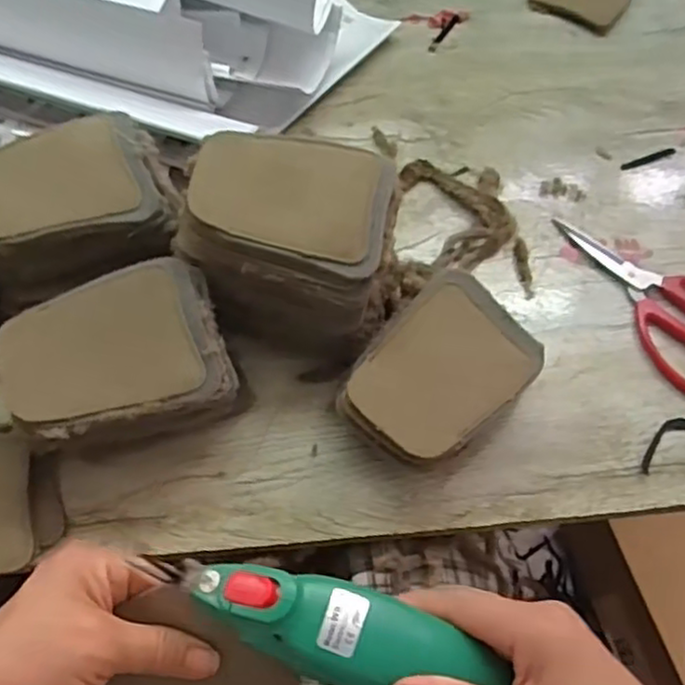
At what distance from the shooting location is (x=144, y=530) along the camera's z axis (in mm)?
459

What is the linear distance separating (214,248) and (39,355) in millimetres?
126

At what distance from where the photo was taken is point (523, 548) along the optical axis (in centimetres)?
101.9

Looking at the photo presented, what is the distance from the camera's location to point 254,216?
45.2cm

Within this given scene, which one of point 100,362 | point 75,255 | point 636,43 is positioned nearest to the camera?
point 100,362

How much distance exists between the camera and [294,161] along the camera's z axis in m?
0.463

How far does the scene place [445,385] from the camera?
469 millimetres

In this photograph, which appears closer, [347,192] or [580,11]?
[347,192]

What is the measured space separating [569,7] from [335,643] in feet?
2.253

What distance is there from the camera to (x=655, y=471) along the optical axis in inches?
19.94

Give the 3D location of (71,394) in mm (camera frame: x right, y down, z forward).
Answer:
(-164, 32, 426)

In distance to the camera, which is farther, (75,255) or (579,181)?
(579,181)

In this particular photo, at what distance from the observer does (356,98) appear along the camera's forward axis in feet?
2.197

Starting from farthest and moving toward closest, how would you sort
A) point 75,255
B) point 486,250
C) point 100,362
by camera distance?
point 486,250, point 75,255, point 100,362

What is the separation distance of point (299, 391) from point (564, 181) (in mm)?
304

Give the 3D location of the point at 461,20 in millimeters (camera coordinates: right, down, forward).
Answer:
(114, -307, 739)

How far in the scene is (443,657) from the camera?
29.2cm

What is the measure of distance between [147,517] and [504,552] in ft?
2.265

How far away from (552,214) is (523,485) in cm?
24.5

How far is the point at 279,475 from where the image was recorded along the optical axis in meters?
0.482

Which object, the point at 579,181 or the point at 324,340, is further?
the point at 579,181

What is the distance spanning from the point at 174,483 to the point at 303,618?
22.1 centimetres

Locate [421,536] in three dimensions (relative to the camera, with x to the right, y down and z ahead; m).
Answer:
(0.055, 0.136, 0.485)
